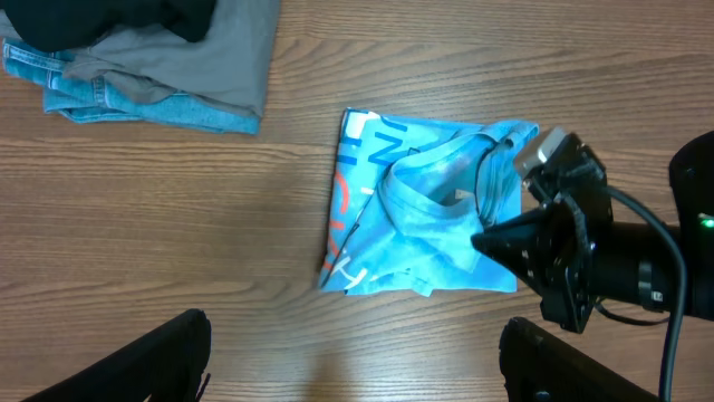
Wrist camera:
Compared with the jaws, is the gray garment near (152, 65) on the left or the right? left
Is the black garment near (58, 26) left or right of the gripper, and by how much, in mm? left 250 mm
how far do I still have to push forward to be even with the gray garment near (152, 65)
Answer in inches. about 11.5 in
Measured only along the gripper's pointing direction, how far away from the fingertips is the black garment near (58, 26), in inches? about 10.3 in
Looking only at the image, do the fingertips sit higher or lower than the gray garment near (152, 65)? lower
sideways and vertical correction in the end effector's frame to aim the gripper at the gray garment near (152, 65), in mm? left 196 mm; up 39 mm
